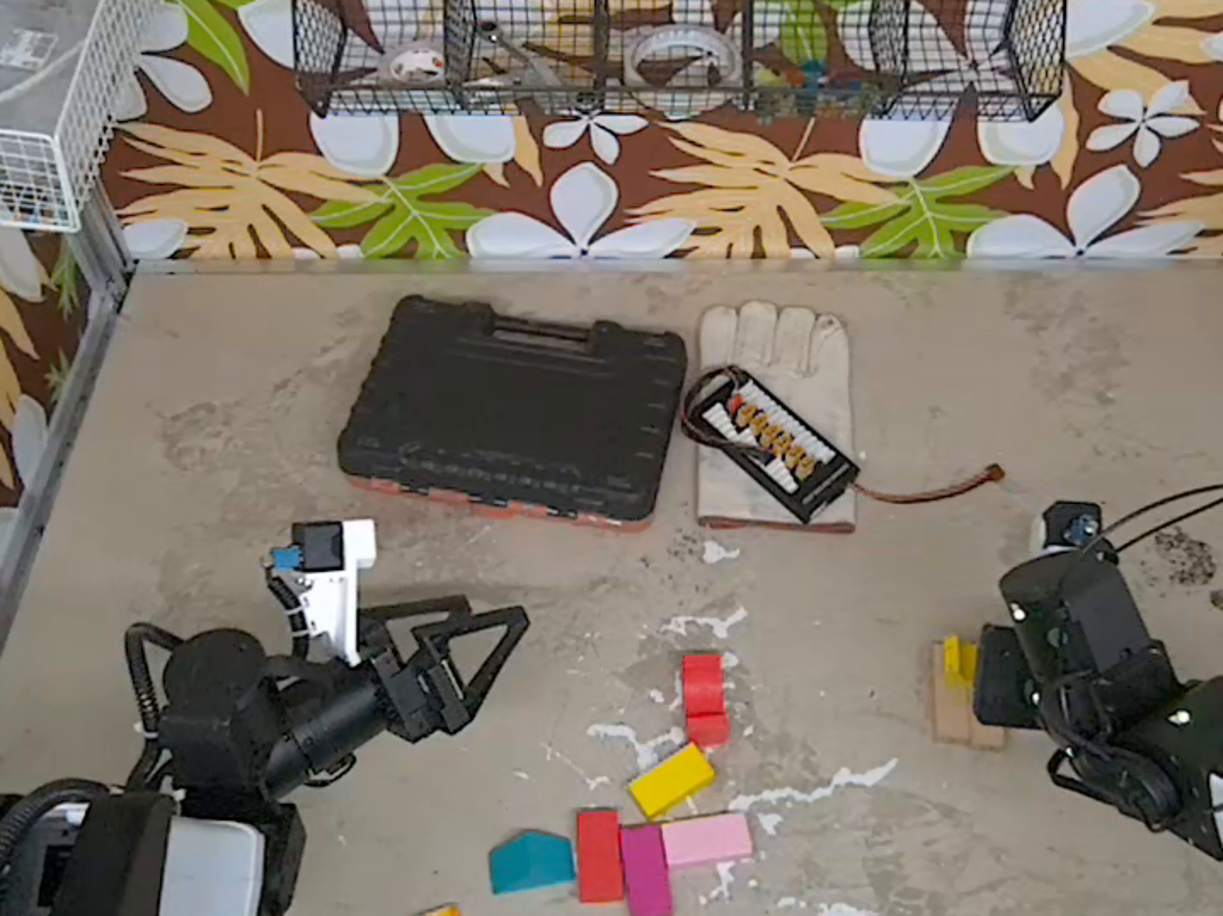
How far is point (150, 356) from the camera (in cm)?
117.9
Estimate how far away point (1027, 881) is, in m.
0.864
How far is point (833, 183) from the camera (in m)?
1.183
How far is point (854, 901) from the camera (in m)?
0.852
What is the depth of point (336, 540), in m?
0.781
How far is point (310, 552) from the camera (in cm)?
77.2
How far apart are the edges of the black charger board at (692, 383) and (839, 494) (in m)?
0.160
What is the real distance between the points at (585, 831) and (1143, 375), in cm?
66.0
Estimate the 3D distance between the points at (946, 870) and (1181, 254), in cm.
70.3
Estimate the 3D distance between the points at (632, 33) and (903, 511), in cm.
45.9
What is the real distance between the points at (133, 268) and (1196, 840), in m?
1.071
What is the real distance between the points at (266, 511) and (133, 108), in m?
0.391
